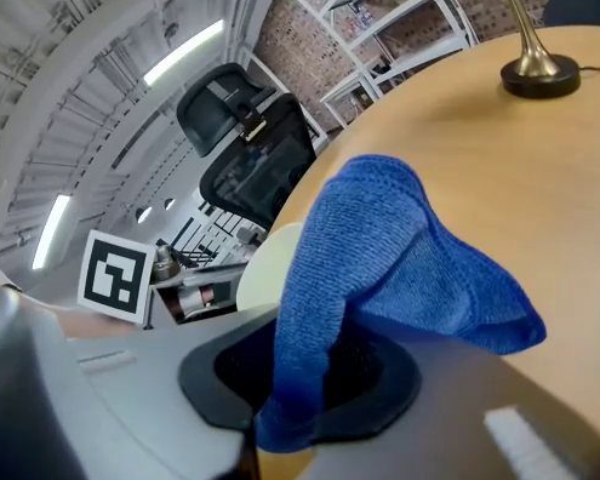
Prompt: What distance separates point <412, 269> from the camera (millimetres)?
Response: 87 mm

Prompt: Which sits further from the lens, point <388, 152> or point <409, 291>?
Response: point <388, 152>

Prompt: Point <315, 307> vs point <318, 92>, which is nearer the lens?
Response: point <315, 307>

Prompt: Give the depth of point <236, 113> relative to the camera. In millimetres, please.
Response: 429 mm

